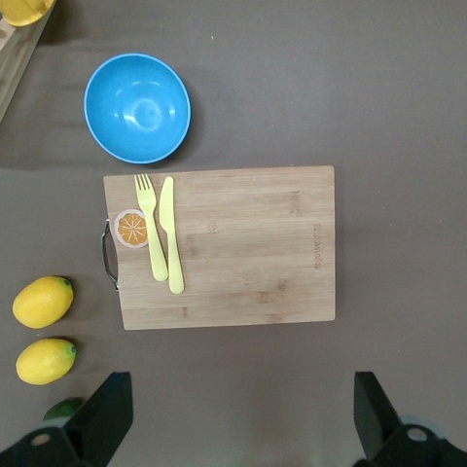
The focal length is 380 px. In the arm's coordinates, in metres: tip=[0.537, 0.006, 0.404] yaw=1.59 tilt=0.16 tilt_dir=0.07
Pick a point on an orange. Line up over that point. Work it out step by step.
Orange: at (129, 226)
Where the gripper would land: (258, 214)
Offset right in the image ≈ -0.185 m
Offset up in the image ≈ -0.011 m
Image right, in the arm's axes = (cos(yaw), sin(yaw)) = (cos(1.59), sin(1.59)) = (-0.019, 1.000)
Image up, in the arm's axes = (-sin(yaw), cos(yaw)) = (-1.000, -0.019)
Move = offset right × image right + offset up × image up = -0.185 × (-0.019, 1.000) + (-0.011) × (-1.000, -0.019) = (0.015, -0.185) m
New position = tip + move = (0.537, 0.006) + (0.015, -0.185) = (0.552, -0.179) m
Distance to move = √(0.015² + (-0.185)²) = 0.186 m
Lined up to begin with (within 0.02 m)? 0.186 ≥ 0.02, so no
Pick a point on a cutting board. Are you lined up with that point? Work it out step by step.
Cutting board: at (257, 231)
Where the gripper would land: (258, 214)
Offset right in the image ≈ -0.002 m
Offset up in the image ≈ -0.025 m
Image right, in the arm's axes = (cos(yaw), sin(yaw)) = (cos(1.59), sin(1.59)) = (-0.019, 1.000)
Image up, in the arm's axes = (-sin(yaw), cos(yaw)) = (-1.000, -0.019)
Move = offset right × image right + offset up × image up = -0.002 × (-0.019, 1.000) + (-0.025) × (-1.000, -0.019) = (0.025, -0.002) m
New position = tip + move = (0.537, 0.006) + (0.025, -0.002) = (0.562, 0.004) m
Distance to move = √(0.025² + (-0.002)²) = 0.025 m
Lined up (within 0.02 m)? 0.025 ≥ 0.02, so no
